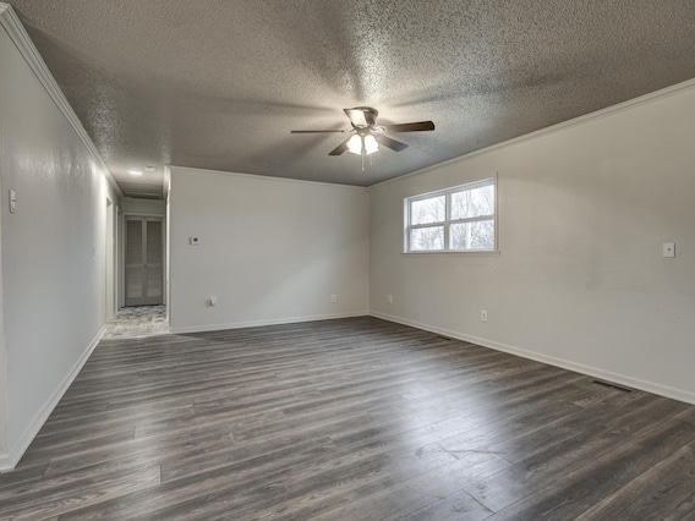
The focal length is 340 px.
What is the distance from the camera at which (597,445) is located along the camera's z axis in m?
1.97

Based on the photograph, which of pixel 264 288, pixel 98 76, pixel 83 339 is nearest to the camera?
pixel 98 76

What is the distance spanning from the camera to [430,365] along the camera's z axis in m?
3.51

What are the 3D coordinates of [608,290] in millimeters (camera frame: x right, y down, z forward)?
(2353, 270, 3001)

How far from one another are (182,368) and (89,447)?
1431mm

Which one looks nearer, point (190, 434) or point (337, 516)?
point (337, 516)

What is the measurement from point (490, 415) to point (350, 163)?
3587mm

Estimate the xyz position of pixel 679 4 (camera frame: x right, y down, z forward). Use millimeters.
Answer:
(1749, -1347, 1740)

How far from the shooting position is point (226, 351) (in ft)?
13.4

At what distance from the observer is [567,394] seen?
106 inches

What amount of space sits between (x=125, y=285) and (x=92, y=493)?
286 inches

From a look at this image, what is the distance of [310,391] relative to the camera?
2864mm

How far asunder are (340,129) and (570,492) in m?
3.34

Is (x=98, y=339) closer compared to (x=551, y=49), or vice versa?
(x=551, y=49)

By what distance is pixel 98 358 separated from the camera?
3.87m

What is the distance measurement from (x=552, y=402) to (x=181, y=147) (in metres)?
4.59

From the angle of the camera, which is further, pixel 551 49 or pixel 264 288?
pixel 264 288

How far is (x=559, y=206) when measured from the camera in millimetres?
3393

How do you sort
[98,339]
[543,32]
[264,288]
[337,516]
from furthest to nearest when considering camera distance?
[264,288], [98,339], [543,32], [337,516]

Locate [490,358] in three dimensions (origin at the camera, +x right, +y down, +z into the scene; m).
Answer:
(1.55, 1.07, 3.67)

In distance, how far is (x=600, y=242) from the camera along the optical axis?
3063 millimetres

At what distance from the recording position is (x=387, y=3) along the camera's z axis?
1.80 m

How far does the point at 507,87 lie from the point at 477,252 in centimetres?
210
